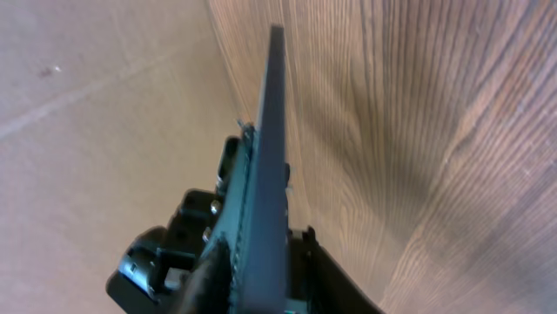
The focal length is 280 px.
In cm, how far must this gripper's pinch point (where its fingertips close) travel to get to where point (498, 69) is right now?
23.1

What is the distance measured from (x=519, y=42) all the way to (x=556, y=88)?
42 millimetres

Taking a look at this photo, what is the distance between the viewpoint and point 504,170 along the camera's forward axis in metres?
0.26

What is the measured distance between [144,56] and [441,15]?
369 millimetres

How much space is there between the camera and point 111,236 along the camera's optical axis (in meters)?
0.50

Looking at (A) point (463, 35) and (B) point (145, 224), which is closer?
(A) point (463, 35)

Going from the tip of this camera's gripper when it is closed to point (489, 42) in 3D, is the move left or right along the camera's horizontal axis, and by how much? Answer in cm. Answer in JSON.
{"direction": "right", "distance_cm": 15.9}

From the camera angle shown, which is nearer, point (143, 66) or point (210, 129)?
point (143, 66)

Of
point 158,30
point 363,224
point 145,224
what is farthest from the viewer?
point 145,224

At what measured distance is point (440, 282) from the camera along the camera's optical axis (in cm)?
43.7

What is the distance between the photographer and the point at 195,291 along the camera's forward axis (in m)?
0.06

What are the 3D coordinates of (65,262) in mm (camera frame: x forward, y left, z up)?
(460, 346, -176)

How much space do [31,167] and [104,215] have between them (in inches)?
5.48

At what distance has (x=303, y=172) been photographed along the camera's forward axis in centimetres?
54.0

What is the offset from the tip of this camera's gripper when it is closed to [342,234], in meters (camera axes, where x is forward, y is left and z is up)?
(0.487, -0.137, -0.126)

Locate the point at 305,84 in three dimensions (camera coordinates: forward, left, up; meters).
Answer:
(0.380, -0.040, 0.096)

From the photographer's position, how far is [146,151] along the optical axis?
18.67 inches

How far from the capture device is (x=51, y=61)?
1.086ft

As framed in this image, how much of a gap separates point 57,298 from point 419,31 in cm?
65.3

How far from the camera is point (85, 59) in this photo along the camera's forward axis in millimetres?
354

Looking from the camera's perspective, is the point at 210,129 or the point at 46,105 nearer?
the point at 46,105

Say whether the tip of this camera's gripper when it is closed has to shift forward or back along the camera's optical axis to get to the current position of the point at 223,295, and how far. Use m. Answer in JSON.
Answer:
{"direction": "back", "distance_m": 0.017}

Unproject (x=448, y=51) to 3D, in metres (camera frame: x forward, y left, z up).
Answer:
(0.231, -0.142, 0.086)

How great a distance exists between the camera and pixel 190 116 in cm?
50.5

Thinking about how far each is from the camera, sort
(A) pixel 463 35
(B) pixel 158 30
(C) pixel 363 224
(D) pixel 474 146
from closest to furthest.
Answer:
(A) pixel 463 35
(D) pixel 474 146
(B) pixel 158 30
(C) pixel 363 224

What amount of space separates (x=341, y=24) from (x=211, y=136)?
349 mm

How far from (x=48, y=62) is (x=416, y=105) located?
1.367ft
